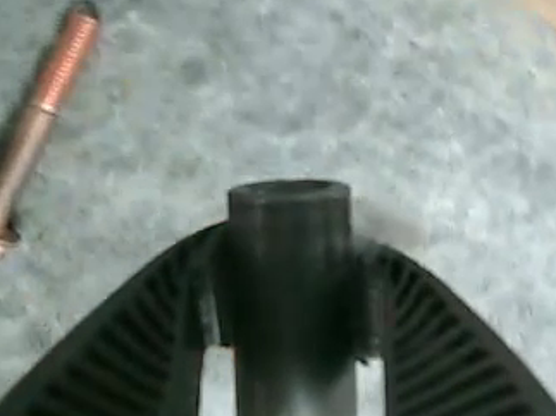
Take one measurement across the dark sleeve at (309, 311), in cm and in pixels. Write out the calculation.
Real size ≈ 2.0 cm
Endpoints: (219, 311), (358, 311)
Size in the image = 358 − 219 = 139 px
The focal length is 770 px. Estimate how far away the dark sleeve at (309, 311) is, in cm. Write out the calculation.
Distance = focal length × real size / size in the image = 770 × 2.0 / 139 = 11.1 cm
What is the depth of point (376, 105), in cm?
23.7
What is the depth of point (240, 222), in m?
0.111
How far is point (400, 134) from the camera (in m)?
0.239
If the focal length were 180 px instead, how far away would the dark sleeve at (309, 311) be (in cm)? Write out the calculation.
Distance = focal length × real size / size in the image = 180 × 2.0 / 139 = 2.6 cm
